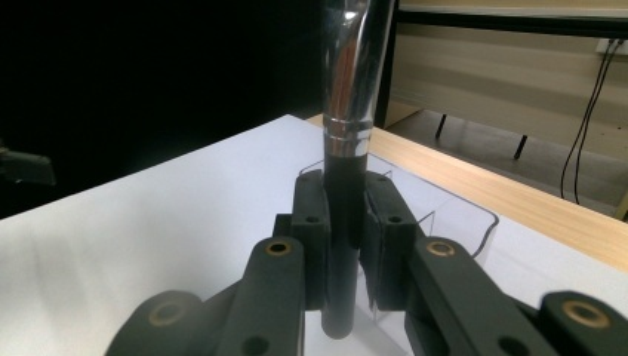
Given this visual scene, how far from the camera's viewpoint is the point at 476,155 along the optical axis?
1.72 metres

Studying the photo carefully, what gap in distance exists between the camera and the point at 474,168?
441 millimetres

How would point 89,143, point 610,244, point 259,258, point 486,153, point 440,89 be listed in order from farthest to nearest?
point 486,153 > point 440,89 > point 89,143 > point 610,244 > point 259,258

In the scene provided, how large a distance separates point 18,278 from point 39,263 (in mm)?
19

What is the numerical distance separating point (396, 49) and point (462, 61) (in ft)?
1.13

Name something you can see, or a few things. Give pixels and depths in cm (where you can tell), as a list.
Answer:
- clear box (461, 215)
- brush (348, 89): 7.1 cm

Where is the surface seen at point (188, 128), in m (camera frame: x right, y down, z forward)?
(-0.343, -0.135, 0.887)

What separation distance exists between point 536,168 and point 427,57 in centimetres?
76.3

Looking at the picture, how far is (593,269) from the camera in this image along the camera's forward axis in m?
0.27

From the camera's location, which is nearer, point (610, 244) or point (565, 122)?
point (610, 244)

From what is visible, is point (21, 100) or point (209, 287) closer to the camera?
point (209, 287)

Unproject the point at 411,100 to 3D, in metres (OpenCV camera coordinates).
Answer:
(0.502, -0.396, 1.652)

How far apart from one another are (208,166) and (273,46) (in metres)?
0.65

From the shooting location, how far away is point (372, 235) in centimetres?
8.0

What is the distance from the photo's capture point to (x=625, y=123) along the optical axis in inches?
42.05

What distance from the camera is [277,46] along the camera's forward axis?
1001 millimetres

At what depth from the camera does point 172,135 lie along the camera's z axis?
86.3 cm

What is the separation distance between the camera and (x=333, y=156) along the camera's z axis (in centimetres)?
7.6
